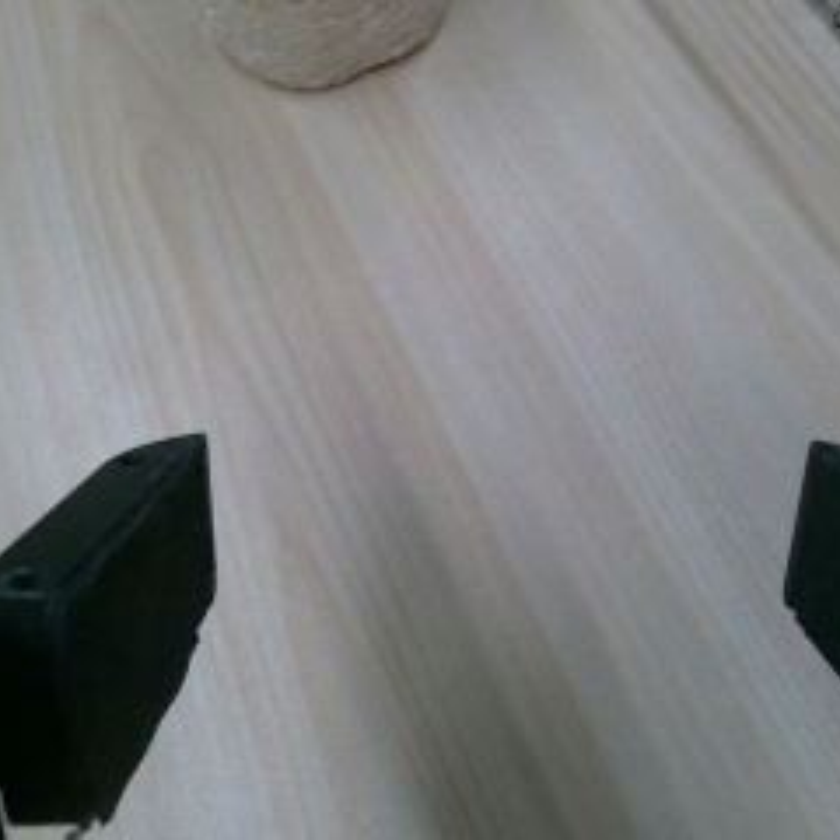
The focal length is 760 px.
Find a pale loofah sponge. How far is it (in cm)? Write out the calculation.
Location: (299, 43)
Opposite edges: (222, 43), (421, 43)
Size in the image = 421 - 222 = 199 px
True size ~ 5.1 cm
Distance from the camera = focal length * true size / size in the image = 760 * 5.1 / 199 = 19.5 cm
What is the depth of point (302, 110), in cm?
19.5
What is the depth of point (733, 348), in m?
0.169
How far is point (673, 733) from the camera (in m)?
0.144
